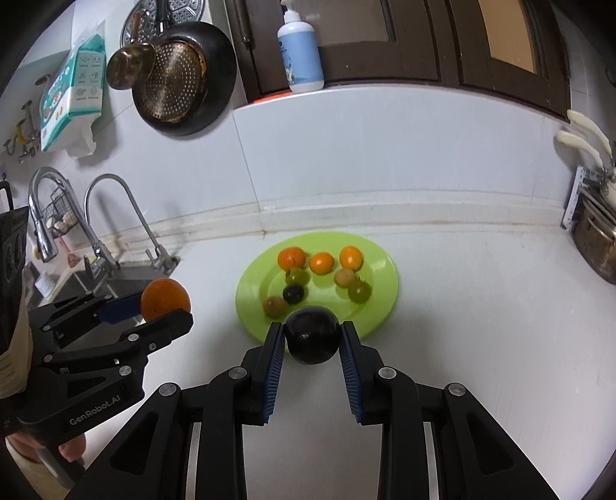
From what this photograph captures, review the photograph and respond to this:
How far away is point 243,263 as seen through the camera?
393 mm

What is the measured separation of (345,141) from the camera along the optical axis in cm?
33.6

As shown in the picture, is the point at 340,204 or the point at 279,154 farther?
the point at 340,204

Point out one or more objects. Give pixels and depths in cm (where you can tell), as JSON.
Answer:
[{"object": "pale blue pump bottle", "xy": [300, 54]}, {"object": "small dark fruit", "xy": [293, 293], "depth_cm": 28.8}, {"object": "teal printed packet", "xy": [73, 96]}]

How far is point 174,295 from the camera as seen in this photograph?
0.139m

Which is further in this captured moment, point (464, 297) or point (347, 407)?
point (464, 297)

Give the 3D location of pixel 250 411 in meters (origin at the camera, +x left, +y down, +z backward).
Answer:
(0.019, 0.046, -0.062)

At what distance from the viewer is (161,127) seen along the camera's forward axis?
307 mm

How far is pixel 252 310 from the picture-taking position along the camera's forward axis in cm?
28.9

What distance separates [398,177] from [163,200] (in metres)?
0.486

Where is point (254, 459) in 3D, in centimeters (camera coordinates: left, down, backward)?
(5.3, 18.3, -16.2)

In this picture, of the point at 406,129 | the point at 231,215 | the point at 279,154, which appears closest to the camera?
the point at 406,129

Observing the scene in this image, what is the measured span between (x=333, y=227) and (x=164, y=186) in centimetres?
37.1

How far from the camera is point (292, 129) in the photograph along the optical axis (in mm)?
332

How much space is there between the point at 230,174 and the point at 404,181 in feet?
1.016

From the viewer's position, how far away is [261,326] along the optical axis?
269mm

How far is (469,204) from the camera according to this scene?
0.353 m

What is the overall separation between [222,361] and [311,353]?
0.196 meters
